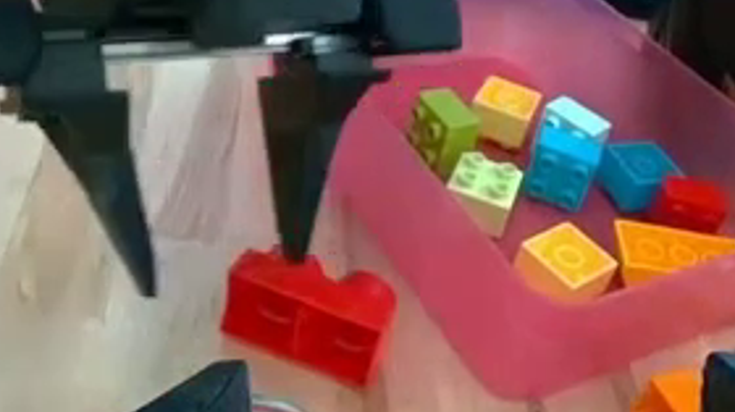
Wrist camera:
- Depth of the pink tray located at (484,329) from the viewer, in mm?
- 330 millimeters
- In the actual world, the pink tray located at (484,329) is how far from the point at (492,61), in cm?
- 25.3 centimeters
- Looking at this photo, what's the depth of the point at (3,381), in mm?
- 308 millimeters
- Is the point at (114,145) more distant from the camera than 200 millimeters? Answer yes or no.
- Yes
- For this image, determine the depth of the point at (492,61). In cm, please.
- 54.0 centimeters
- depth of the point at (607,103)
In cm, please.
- 49.9 centimeters
